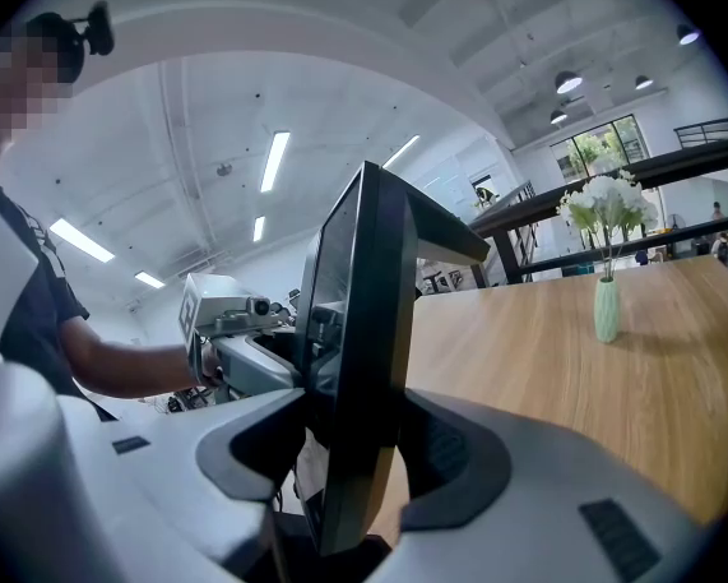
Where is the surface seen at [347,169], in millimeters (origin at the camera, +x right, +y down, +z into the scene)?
(-407, -3308, 4661)

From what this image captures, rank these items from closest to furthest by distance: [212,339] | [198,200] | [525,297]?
[212,339]
[525,297]
[198,200]

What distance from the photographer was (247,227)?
4522 mm

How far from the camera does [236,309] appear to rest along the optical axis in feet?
0.587

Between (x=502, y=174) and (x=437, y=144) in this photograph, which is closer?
(x=502, y=174)

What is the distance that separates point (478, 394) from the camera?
327 millimetres

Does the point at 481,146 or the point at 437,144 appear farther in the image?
the point at 437,144

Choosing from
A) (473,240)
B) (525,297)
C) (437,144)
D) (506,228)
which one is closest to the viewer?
(473,240)

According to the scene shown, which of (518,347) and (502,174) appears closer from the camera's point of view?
(518,347)

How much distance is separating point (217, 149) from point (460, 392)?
368.4 centimetres

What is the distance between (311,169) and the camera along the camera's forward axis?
12.910ft

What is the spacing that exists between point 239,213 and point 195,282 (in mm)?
5050

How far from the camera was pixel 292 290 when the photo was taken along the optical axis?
5.124m

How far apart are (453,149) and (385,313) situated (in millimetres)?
5730

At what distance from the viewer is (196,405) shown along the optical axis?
2936mm

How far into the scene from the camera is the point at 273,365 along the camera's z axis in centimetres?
10.8

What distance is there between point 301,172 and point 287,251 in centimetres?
228.3

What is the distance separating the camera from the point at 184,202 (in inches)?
88.87

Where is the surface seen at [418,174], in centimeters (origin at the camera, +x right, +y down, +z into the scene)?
(153.9, -321.2, 474.5)

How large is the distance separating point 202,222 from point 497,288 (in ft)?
15.387

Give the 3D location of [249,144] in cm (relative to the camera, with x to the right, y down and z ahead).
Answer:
(-179.9, -238.0, 233.1)

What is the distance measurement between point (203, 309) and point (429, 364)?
0.523 m

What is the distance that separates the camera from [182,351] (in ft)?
0.536
